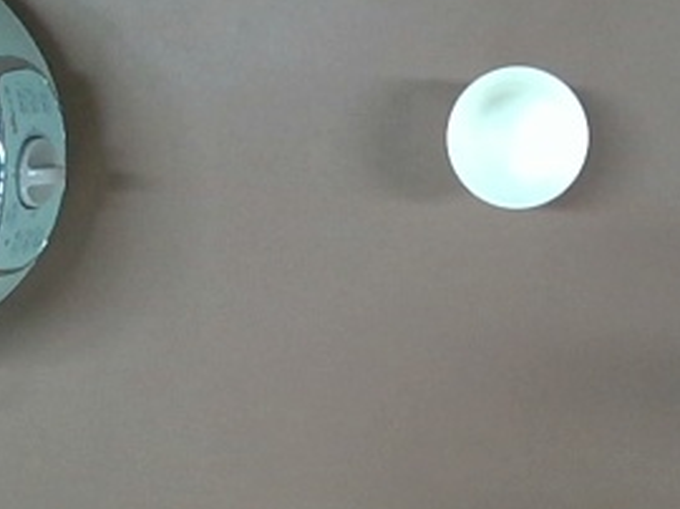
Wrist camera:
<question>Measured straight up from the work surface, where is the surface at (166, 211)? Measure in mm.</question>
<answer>around 0 mm</answer>
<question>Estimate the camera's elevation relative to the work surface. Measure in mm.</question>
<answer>around 620 mm</answer>
